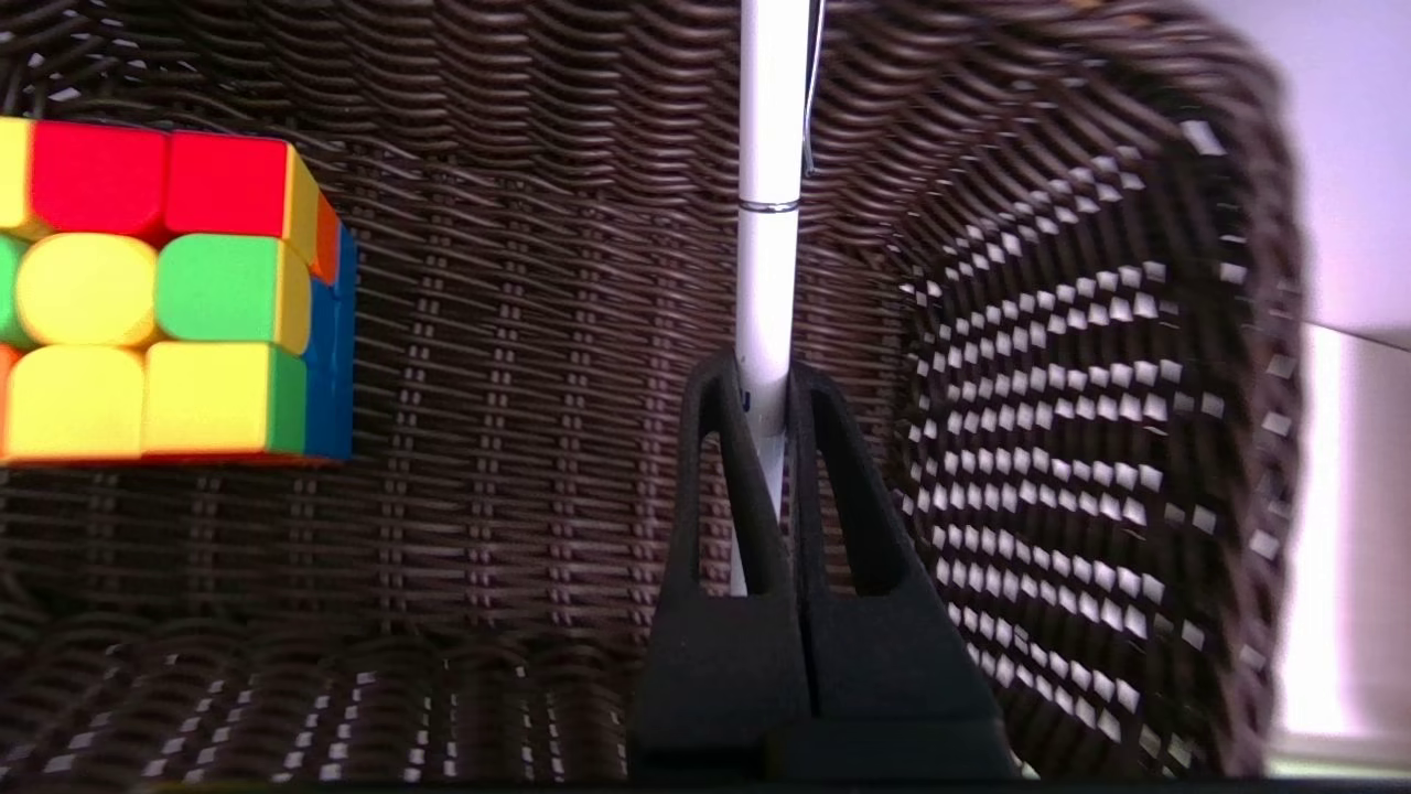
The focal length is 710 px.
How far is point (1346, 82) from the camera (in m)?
0.19
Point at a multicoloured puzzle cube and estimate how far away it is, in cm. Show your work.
Position in the image: (179, 249)
Endpoints: (179, 132), (179, 461)
Apparent span = 461 − 132 = 329 px
True span ≈ 5.6 cm
Depth = focal length × true span / apparent span = 710 × 5.6 / 329 = 12.1 cm
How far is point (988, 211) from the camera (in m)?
0.19
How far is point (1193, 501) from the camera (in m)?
0.15
